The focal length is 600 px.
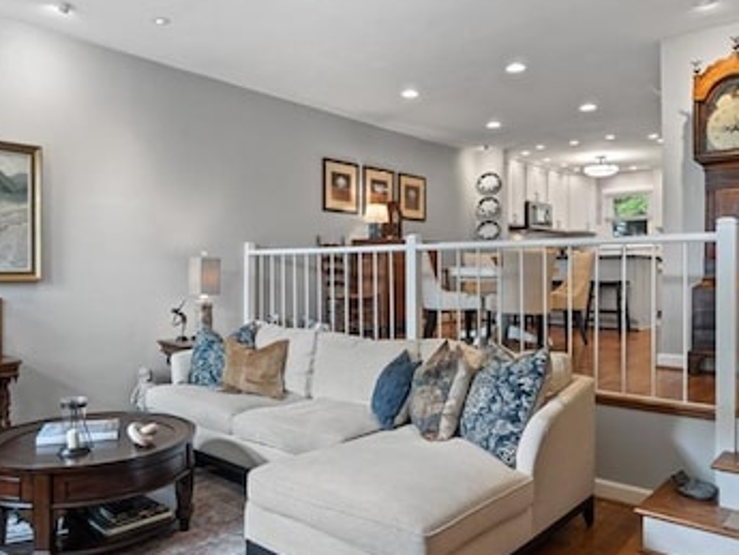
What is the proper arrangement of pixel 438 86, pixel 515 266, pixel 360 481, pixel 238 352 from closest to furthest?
pixel 360 481
pixel 238 352
pixel 515 266
pixel 438 86

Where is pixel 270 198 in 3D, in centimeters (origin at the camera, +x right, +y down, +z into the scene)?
(-94, -75, 573)

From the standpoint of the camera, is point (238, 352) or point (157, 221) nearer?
point (238, 352)

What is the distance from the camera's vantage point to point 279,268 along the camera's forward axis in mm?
5686

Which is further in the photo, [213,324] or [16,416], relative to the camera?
[213,324]

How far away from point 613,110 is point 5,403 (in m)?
6.12

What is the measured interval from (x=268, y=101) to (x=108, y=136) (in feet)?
5.44

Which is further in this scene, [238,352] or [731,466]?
[238,352]

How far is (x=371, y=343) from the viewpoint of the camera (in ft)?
12.0

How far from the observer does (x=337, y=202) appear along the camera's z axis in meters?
6.42

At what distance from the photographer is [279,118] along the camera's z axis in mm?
5823

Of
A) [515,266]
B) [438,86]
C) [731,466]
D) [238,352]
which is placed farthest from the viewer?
[438,86]

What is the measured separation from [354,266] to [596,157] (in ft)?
17.6

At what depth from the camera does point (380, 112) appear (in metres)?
6.39

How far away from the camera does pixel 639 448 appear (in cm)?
320

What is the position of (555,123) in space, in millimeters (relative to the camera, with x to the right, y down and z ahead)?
(2139, -1773, 6989)

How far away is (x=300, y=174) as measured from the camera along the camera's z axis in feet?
19.8

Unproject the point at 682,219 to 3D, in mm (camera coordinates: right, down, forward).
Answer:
(2273, -419, 4421)

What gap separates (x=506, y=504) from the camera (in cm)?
226

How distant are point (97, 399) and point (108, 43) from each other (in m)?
2.65

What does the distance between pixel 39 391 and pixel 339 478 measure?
2985 mm

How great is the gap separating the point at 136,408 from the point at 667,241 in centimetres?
379

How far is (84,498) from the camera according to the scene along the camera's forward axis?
243 cm
